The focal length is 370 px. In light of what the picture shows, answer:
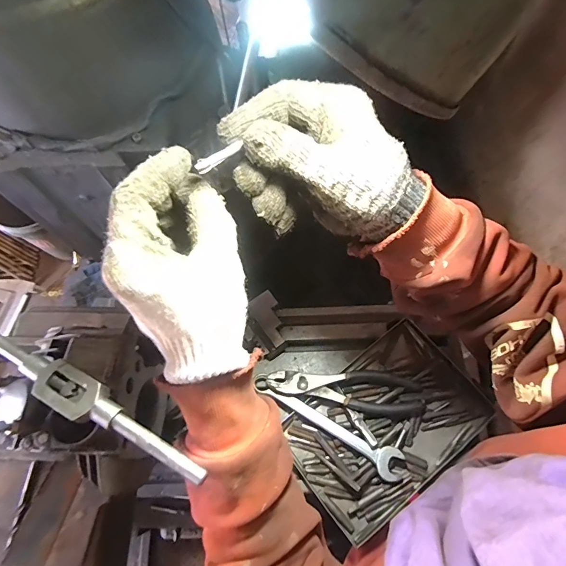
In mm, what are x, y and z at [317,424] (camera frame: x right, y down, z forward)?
(43, 177, 458)

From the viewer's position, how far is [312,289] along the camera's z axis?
53.9cm

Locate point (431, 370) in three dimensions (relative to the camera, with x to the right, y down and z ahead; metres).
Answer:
(0.199, 0.117, 0.493)

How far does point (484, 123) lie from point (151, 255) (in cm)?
109.7

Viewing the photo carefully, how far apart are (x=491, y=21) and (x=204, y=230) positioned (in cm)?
17.3

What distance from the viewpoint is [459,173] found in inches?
45.62

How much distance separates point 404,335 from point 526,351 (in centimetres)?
19.6

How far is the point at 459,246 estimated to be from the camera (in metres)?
0.276

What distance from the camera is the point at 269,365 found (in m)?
0.510

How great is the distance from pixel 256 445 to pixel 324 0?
9.43 inches

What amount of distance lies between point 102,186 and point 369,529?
0.578 meters

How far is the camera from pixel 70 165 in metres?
0.515

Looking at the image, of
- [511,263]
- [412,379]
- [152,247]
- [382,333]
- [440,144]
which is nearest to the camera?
[152,247]

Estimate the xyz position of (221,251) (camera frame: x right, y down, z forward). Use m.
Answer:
(-0.040, -0.020, 0.239)

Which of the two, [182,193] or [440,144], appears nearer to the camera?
[182,193]

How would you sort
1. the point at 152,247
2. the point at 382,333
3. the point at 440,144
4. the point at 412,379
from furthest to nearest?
the point at 440,144 > the point at 382,333 > the point at 412,379 > the point at 152,247

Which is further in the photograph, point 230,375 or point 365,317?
point 365,317

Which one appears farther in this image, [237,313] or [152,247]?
[237,313]

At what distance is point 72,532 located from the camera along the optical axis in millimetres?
326

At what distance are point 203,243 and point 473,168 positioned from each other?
1133mm

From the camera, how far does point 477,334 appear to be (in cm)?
32.4

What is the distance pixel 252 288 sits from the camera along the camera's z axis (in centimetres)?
53.1

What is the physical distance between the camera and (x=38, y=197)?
56.8 centimetres
